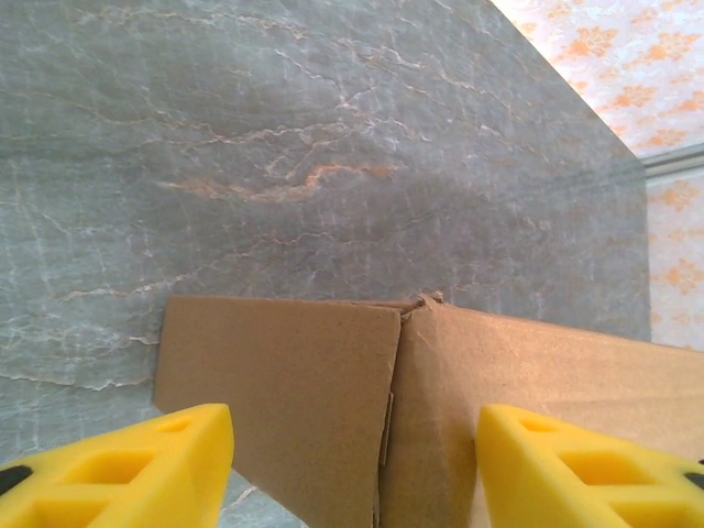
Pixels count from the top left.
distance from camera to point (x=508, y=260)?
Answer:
0.425 m
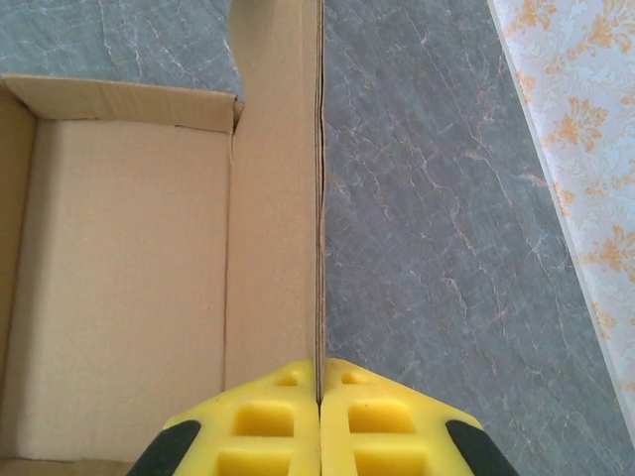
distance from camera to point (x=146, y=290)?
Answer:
0.299 m
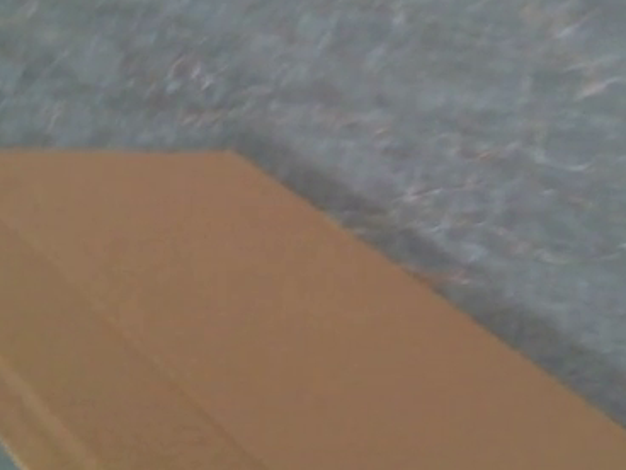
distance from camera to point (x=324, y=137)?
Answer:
0.426 m
